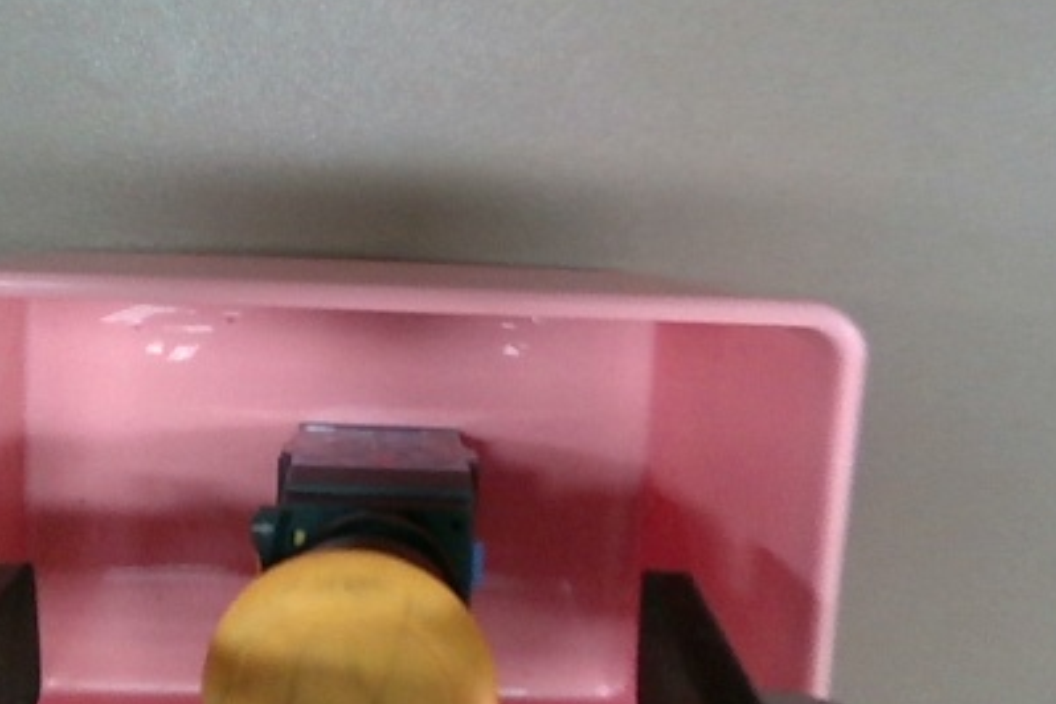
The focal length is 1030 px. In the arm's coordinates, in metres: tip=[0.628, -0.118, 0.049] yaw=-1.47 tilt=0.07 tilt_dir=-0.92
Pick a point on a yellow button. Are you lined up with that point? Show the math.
Yellow button: at (350, 670)
Where the gripper would land: (346, 596)
Gap right in the picture ≈ 0.001 m
Gap up in the picture ≈ 0.006 m (measured parallel to the ground, though from here the point appears below the landing spot)
Picture right, in the arm's axes = (cos(yaw), sin(yaw)) = (cos(-1.47), sin(-1.47)) = (0.101, -0.995)
Picture up, in the arm's axes = (-sin(yaw), cos(yaw)) = (0.995, 0.101)
Move = gap right × picture right + gap up × picture up = 0.001 × (0.101, -0.995) + 0.006 × (0.995, 0.101) = (0.006, 0.000) m
Target = tip + move = (0.628, -0.118) + (0.006, 0.000) = (0.634, -0.118) m
Length of the move = √(0.006² + 0.000²) = 0.006 m
Lined up (within 0.02 m)? 0.006 < 0.02, so yes
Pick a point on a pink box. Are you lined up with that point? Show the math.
Pink box: at (75, 416)
Where the gripper would land: (346, 596)
Gap right in the picture ≈ -0.055 m
Gap up in the picture ≈ 0.018 m
Picture right, in the arm's axes = (cos(yaw), sin(yaw)) = (cos(-1.47), sin(-1.47)) = (0.101, -0.995)
Picture up, in the arm's axes = (-sin(yaw), cos(yaw)) = (0.995, 0.101)
Move = gap right × picture right + gap up × picture up = -0.055 × (0.101, -0.995) + 0.018 × (0.995, 0.101) = (0.012, 0.057) m
Target = tip + move = (0.628, -0.118) + (0.012, 0.057) = (0.640, -0.061) m
Length of the move = √(0.012² + 0.057²) = 0.058 m
Lined up (within 0.02 m)? 0.058 ≥ 0.02, so no
